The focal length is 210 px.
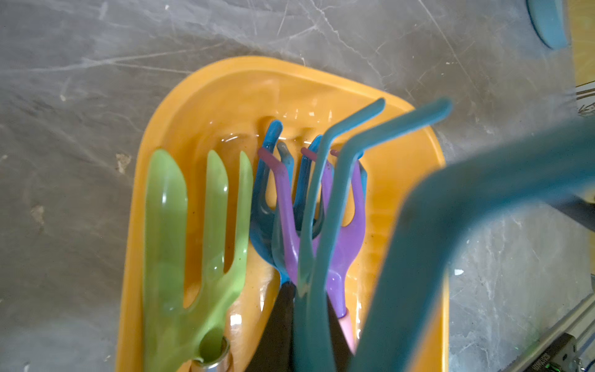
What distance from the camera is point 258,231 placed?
0.445 ft

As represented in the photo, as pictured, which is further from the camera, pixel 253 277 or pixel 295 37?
pixel 295 37

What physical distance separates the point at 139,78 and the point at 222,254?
112 millimetres

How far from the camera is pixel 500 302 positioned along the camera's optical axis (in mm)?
271

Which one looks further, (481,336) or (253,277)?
(481,336)

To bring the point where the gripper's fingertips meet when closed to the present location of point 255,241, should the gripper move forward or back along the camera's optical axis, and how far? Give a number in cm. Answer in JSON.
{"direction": "forward", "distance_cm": 4.0}

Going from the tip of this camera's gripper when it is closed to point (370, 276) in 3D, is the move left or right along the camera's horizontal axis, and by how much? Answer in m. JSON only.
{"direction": "right", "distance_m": 0.062}

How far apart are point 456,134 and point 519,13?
25.4 centimetres

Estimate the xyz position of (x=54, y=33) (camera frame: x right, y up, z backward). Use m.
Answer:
(-0.133, 0.074, -0.112)

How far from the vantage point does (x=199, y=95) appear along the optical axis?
0.09 metres

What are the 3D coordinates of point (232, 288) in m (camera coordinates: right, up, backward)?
(-0.038, -0.058, -0.119)

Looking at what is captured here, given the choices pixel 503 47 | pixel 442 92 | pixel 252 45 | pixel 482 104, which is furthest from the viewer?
pixel 503 47

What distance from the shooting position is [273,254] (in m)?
0.13

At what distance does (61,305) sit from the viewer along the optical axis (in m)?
0.11

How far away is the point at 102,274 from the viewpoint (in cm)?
11.7

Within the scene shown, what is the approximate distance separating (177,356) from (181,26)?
0.573 feet

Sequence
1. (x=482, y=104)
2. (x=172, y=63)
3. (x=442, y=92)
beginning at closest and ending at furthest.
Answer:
(x=172, y=63), (x=442, y=92), (x=482, y=104)

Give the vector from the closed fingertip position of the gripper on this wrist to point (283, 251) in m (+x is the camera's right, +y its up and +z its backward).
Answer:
(-0.009, 0.012, -0.025)

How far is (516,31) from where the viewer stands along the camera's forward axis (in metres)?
0.31

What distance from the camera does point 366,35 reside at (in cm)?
19.7

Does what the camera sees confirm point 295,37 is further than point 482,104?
No

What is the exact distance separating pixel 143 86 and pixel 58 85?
1.51 inches

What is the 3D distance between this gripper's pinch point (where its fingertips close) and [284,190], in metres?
0.05

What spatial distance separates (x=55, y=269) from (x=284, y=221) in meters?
0.12

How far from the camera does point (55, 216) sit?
11.0cm

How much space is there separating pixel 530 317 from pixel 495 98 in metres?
0.30

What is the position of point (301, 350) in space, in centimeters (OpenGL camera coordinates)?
(0.1, -4.9, -6.3)
